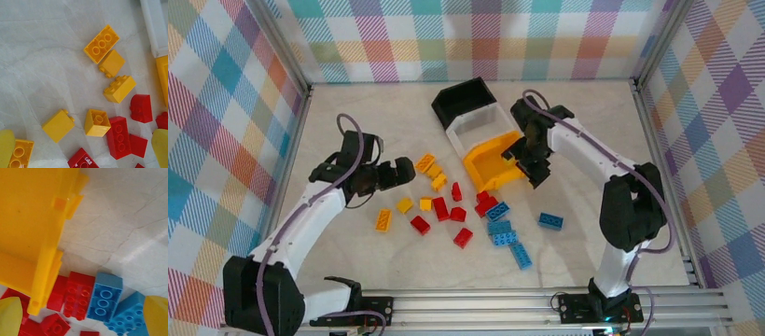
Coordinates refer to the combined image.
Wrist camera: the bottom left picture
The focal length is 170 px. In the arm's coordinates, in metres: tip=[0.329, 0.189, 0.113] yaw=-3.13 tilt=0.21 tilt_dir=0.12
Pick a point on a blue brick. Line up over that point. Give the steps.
Blue brick: at (105, 296)
Where the gripper would land: (100, 230)
Gap right in the image ~ 0.010 m
Gap up in the image ~ -0.073 m
Image right, in the arm's axes = (cos(yaw), sin(yaw)) = (cos(-3.13), sin(-3.13)) = (-1.000, -0.012)
Image up, in the arm's axes = (-sin(yaw), cos(yaw)) = (0.012, -1.000)
Move = gap right * image right + gap up * image up = 0.010 * (-1.000, -0.012) + (-0.073) * (0.012, -1.000) = (-0.011, 0.073) m
New position = tip + move = (0.329, 0.189) + (-0.011, 0.073) = (0.318, 0.262) m
Distance to move = sqrt((-0.011)**2 + 0.073**2) = 0.074 m
Lined up to begin with (within 0.02 m)? 0.074 >= 0.02, so no
